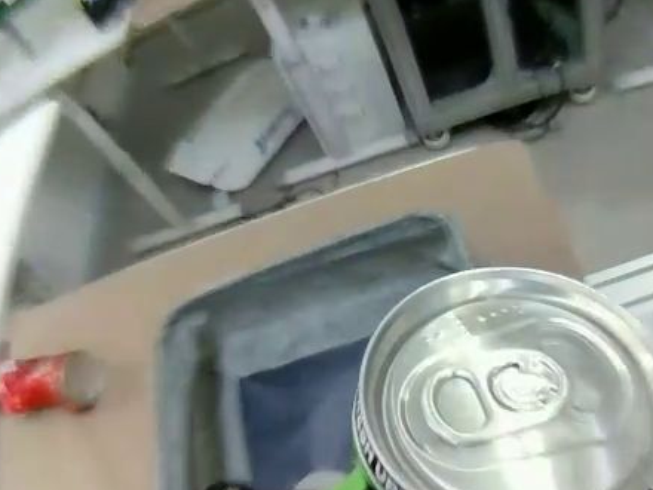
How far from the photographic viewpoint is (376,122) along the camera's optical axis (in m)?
1.65

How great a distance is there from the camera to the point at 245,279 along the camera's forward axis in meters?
0.36

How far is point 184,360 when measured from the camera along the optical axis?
365mm

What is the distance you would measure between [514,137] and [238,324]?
1.30m

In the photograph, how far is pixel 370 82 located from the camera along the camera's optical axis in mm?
1526

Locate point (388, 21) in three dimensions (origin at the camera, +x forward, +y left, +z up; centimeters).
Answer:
(126.3, -14.4, 56.0)

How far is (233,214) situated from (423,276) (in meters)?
1.49

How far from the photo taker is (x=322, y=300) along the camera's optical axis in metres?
0.39

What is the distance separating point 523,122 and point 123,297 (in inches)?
51.58

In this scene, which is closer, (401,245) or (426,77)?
(401,245)

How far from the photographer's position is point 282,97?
196.7 cm

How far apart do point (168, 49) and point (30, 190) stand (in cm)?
226.6

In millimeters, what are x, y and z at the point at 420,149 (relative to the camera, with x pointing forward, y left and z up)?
(1656, -292, 303)

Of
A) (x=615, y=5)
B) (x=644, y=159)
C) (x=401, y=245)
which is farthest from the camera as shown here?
(x=615, y=5)

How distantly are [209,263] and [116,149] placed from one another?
1.21 meters

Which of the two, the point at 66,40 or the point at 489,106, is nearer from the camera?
the point at 66,40

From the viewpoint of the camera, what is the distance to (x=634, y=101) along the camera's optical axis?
53.91 inches

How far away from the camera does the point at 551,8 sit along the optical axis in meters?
1.42

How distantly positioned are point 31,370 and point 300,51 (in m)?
1.17

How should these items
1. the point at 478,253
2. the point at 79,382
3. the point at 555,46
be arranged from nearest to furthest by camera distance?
the point at 478,253, the point at 79,382, the point at 555,46

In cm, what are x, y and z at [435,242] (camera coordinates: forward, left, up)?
(35.3, -7.2, 0.2)

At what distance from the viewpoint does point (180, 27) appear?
8.103 ft

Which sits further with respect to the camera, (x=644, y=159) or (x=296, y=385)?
(x=644, y=159)
